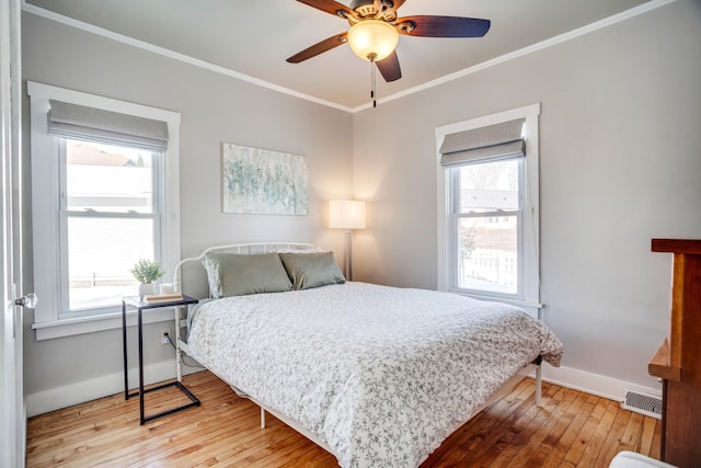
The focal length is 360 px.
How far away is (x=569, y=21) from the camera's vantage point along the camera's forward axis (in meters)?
2.64

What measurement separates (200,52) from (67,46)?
92 centimetres

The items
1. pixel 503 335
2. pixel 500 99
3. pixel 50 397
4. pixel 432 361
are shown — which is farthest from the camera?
pixel 500 99

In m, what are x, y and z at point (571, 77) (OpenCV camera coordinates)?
(1.73, -1.23, 2.83)

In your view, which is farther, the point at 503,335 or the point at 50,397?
the point at 50,397

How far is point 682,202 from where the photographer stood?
2367 mm

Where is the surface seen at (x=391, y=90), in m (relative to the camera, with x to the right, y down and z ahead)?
(0.44, -1.55, 3.89)

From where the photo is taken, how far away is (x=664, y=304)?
2.43 metres

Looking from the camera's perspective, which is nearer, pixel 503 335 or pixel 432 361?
pixel 432 361

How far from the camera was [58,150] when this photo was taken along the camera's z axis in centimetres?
258

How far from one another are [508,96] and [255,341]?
2889mm

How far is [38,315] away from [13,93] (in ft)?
5.40

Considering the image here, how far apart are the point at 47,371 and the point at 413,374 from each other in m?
2.62

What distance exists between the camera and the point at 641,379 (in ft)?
8.38

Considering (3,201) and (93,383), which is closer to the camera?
(3,201)

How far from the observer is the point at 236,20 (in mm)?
2584

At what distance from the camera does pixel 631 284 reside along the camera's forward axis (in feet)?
8.44

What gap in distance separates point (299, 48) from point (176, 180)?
4.98 ft

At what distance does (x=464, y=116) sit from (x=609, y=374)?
8.06ft

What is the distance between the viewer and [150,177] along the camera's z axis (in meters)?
3.04

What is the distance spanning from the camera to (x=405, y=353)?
162cm

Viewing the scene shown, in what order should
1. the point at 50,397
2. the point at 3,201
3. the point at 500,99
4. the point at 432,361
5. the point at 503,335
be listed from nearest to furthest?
the point at 3,201 → the point at 432,361 → the point at 503,335 → the point at 50,397 → the point at 500,99

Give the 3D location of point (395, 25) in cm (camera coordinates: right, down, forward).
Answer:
(25, -116, 200)
